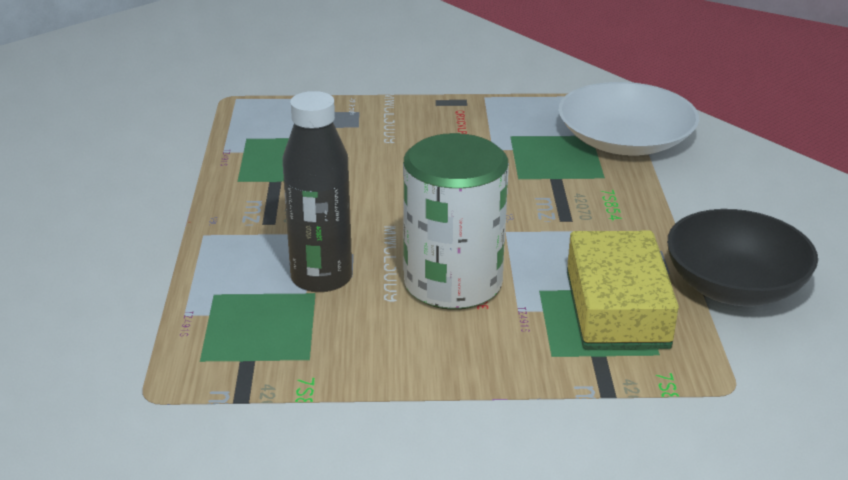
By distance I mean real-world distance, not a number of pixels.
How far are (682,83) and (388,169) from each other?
219.8cm

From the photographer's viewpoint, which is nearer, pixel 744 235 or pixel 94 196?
pixel 744 235

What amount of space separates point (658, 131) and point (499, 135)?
0.480 feet

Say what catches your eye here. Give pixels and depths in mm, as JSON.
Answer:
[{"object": "can", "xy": [454, 220], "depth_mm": 799}, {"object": "bowl", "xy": [741, 256], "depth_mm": 896}]

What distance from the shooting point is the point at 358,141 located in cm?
105.9

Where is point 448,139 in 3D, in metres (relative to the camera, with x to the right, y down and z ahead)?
(0.018, -0.072, 0.833)

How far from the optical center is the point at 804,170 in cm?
102.1

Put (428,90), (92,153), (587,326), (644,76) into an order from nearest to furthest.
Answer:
1. (587,326)
2. (92,153)
3. (428,90)
4. (644,76)

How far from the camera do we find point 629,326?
796 mm

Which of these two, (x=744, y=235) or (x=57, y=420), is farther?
(x=744, y=235)

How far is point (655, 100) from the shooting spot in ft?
3.58

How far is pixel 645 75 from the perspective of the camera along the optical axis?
310.5 cm

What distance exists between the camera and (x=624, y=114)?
109.4 cm

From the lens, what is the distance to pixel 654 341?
804mm

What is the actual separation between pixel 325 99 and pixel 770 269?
36.0 centimetres

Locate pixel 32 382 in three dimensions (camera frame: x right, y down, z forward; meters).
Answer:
(-0.262, 0.095, 0.778)

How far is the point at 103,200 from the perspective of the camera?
97.3 cm

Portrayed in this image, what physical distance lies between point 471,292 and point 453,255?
36 mm
